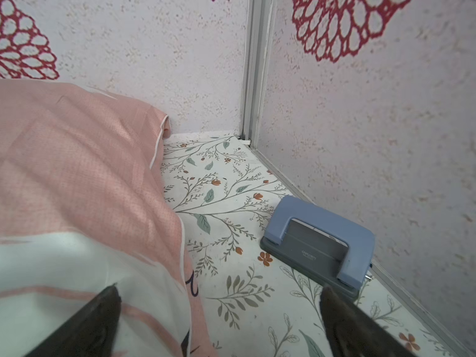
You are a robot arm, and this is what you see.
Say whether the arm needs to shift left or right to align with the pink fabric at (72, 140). Left.
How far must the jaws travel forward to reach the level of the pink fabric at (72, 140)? 11.1 cm.
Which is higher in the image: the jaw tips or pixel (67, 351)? The jaw tips.
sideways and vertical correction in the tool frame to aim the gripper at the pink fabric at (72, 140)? Left 13.0 cm / up 3.8 cm.
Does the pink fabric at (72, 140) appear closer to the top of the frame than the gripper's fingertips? Yes.
